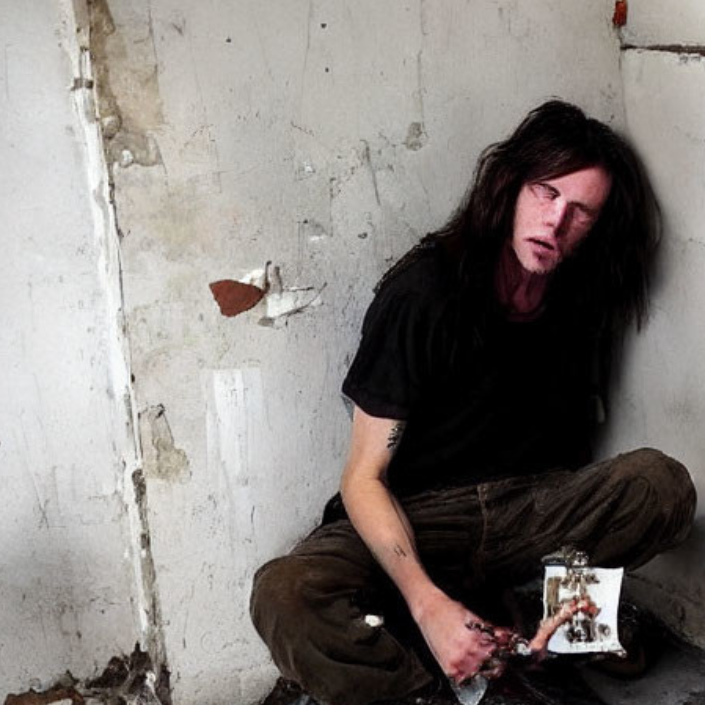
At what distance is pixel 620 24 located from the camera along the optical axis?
2603 millimetres

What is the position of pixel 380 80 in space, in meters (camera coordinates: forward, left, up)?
(2.45, -0.06, 0.58)

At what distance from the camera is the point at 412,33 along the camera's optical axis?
8.07 ft

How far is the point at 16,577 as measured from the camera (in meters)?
2.44

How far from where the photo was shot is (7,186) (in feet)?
7.32

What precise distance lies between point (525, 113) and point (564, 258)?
0.36 m

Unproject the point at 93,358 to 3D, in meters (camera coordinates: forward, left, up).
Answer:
(2.39, 0.53, -0.01)

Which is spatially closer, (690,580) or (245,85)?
(245,85)

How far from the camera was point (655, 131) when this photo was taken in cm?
257

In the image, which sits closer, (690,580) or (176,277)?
(176,277)

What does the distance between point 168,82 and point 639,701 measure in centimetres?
171

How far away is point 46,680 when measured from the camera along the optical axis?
2.56 m

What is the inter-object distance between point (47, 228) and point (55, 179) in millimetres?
97

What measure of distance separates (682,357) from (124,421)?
4.14 feet

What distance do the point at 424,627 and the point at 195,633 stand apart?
56cm

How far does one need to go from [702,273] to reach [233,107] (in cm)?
108

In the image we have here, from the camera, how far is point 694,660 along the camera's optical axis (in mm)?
2775

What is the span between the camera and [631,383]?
2.84 m

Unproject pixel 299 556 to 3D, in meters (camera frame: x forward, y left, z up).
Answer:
(2.51, 0.11, -0.44)

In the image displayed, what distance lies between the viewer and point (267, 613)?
2433 mm
